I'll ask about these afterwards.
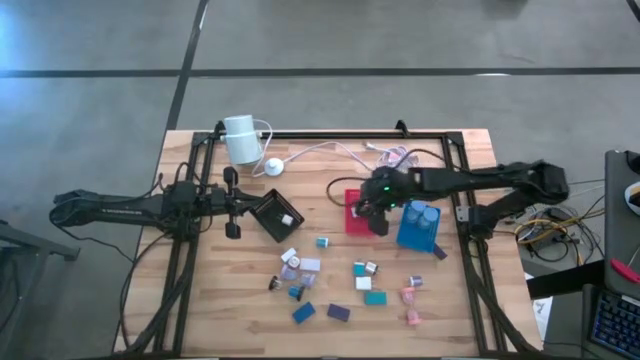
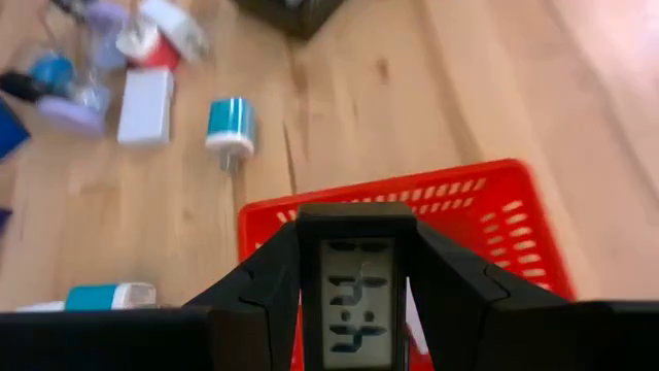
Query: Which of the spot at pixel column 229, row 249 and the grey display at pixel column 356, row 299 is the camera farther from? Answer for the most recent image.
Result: the spot at pixel column 229, row 249
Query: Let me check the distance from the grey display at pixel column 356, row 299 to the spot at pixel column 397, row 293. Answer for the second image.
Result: 1.2 cm
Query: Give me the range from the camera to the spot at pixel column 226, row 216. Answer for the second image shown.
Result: 24.1 cm
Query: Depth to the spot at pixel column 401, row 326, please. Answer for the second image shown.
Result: 9.8 cm
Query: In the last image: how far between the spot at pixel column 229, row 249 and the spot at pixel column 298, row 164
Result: 7.7 cm
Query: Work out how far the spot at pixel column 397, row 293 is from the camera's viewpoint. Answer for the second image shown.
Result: 9.6 cm
